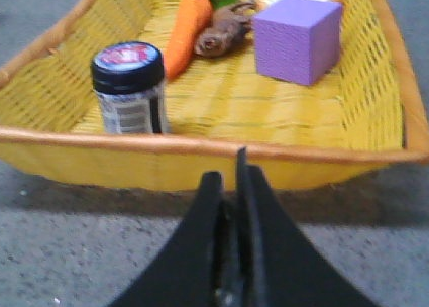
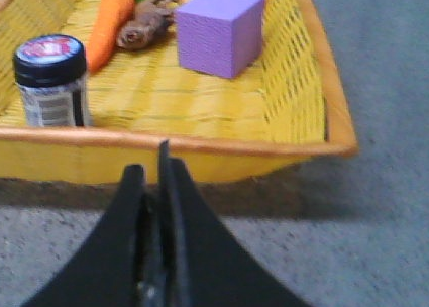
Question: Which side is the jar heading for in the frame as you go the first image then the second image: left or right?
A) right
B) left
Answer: B

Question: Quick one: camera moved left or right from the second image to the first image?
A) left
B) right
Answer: A

